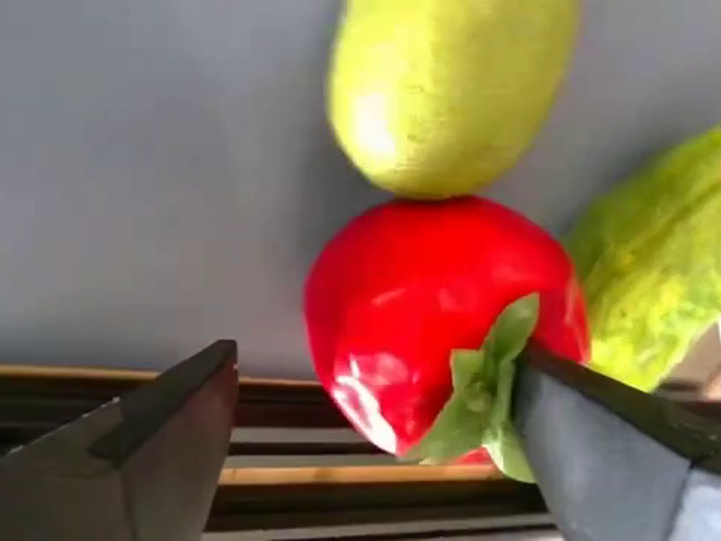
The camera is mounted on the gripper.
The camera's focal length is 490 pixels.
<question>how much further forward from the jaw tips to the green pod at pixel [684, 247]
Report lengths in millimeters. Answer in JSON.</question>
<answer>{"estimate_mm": 29}</answer>
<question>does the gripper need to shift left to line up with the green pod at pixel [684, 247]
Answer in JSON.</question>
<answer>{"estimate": false}</answer>
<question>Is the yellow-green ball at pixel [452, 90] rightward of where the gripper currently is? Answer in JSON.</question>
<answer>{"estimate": true}</answer>
